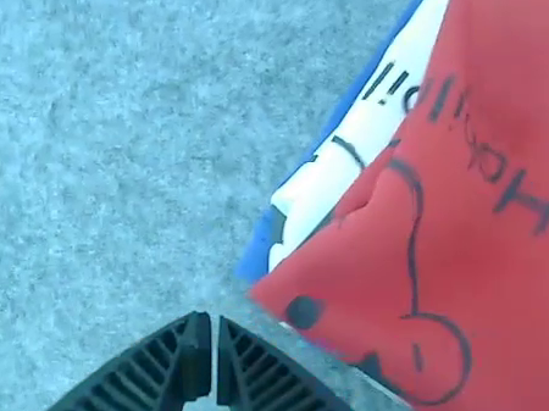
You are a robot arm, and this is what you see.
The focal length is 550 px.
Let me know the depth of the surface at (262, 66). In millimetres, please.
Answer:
265 millimeters
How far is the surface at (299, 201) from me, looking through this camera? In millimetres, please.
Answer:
182 millimeters
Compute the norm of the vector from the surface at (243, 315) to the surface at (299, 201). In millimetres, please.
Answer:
77 millimeters
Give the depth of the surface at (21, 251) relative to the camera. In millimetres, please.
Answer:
248 millimeters
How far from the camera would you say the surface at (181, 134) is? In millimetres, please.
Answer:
258 millimeters
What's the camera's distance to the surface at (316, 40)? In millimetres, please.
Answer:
266 millimeters
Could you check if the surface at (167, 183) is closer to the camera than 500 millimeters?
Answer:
Yep
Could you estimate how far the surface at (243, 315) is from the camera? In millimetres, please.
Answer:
237 millimeters
